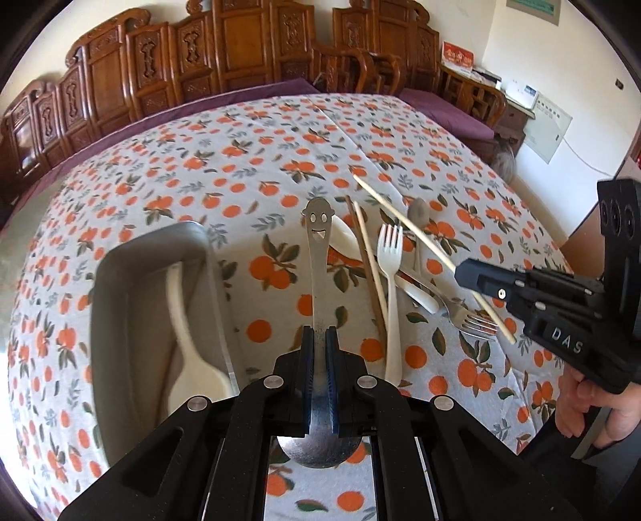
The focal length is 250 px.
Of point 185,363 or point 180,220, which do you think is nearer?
point 185,363

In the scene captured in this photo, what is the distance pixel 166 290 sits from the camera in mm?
212

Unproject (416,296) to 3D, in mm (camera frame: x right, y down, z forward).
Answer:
(90, 22, 220)

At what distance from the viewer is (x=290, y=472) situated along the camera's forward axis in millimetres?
140

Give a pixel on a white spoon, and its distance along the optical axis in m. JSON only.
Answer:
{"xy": [344, 240], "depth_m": 0.251}

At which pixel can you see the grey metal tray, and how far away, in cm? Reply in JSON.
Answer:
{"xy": [119, 289], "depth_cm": 19.1}

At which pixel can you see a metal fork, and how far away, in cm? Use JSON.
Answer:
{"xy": [460, 315], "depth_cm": 21.8}

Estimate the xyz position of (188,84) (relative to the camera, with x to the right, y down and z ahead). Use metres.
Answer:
(-0.621, -0.889, 0.785)

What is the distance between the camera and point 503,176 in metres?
1.280

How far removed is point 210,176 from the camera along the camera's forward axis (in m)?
0.315

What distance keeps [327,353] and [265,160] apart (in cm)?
32.3

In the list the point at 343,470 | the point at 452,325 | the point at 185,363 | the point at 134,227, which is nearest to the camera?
the point at 343,470

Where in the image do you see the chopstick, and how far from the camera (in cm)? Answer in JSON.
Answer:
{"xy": [422, 238], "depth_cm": 26.0}

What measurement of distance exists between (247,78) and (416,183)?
1.082m

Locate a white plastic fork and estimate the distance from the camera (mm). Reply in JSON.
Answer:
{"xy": [390, 280], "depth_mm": 227}

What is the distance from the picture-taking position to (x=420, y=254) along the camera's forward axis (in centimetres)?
25.8

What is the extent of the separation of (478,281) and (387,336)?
94 millimetres

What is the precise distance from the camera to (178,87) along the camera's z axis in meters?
0.767

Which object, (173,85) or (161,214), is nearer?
(161,214)

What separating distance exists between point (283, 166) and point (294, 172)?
2.4cm

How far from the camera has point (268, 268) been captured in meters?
0.236

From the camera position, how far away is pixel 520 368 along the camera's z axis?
0.187 m

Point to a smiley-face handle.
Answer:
(318,256)
